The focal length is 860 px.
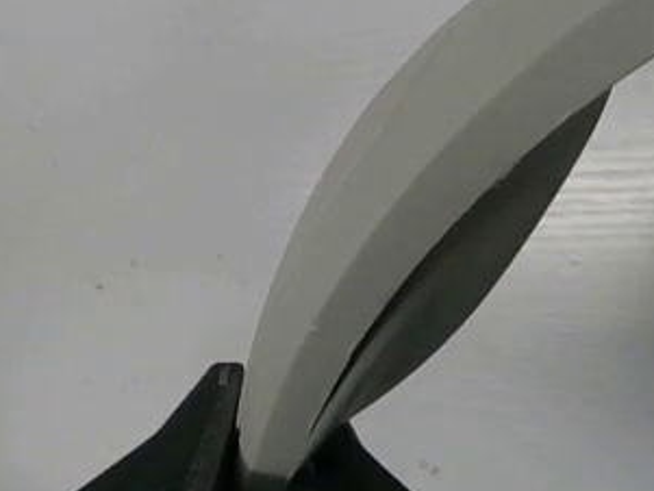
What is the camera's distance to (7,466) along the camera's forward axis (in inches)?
18.13

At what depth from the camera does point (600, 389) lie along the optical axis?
1.032 ft

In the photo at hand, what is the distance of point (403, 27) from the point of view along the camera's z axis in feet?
1.15

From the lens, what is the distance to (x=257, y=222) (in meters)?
0.38

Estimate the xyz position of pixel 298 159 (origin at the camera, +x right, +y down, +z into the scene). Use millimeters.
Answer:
(-12, -37, 373)

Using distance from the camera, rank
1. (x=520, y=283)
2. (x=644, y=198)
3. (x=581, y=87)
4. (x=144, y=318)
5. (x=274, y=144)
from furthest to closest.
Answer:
(x=144, y=318) → (x=274, y=144) → (x=520, y=283) → (x=644, y=198) → (x=581, y=87)

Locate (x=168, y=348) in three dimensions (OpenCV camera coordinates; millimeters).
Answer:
(-77, 50, 408)

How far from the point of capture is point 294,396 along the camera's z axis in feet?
0.30

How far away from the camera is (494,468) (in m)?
0.33

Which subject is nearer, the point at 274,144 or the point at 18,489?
the point at 274,144

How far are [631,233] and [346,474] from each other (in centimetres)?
24.4

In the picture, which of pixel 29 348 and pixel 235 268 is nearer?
pixel 235 268

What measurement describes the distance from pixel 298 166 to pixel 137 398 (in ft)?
0.47

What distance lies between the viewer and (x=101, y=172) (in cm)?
42.5

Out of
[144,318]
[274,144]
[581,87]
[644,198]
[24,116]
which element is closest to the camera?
[581,87]

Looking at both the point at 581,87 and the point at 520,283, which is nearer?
the point at 581,87

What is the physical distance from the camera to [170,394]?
0.41 m

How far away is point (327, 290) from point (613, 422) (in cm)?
25.6

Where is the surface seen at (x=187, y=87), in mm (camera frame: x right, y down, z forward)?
(-65, -73, 399)

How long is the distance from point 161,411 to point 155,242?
82mm

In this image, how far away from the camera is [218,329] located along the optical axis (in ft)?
1.29

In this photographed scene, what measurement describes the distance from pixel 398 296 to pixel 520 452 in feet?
0.85

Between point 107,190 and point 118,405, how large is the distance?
108mm
